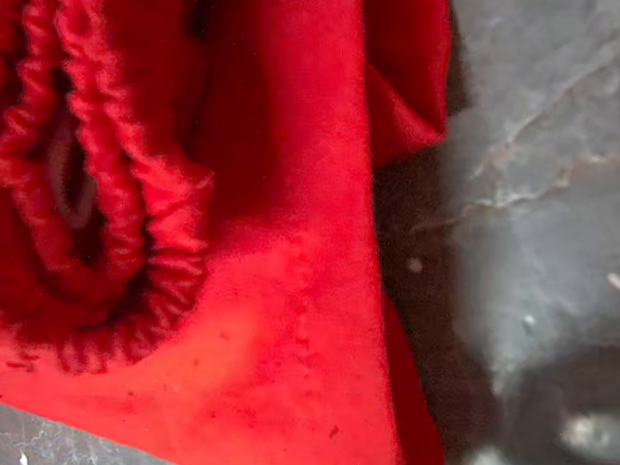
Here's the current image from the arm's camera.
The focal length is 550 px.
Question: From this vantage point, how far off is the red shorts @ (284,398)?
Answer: 12.0 cm

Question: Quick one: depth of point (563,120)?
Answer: 8.5 cm

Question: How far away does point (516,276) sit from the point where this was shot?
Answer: 9.5 cm

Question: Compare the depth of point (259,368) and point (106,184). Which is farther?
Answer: point (259,368)

